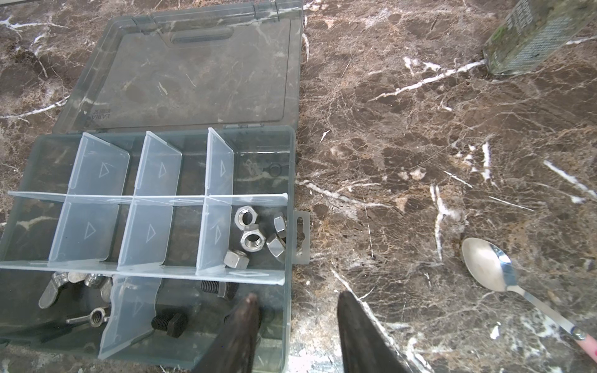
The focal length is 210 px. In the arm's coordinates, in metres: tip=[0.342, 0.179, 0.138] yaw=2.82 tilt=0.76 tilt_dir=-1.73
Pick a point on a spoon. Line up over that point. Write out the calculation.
Spoon: at (487, 264)
Going straight down, the gripper lands at: (314, 272)
Offset right in the picture: about 0.155 m
Offset up in the picture: about 0.009 m
Picture right, in the arm's axes = (cos(yaw), sin(yaw)) = (cos(2.82), sin(2.82)) = (-0.949, 0.316)
Picture up, in the arm's axes = (-sin(yaw), cos(yaw)) = (-0.316, -0.949)
Move = offset right * picture right + offset up * picture up = 0.155 * (-0.949, 0.316) + 0.009 * (-0.316, -0.949) = (-0.150, 0.040) m
New position = tip + move = (0.342, 0.179) + (-0.150, 0.040) = (0.192, 0.219) m
Length of the move = sqrt((-0.150)^2 + 0.040^2) = 0.155 m
Lined up to begin with (within 0.02 m)? 0.155 >= 0.02, so no
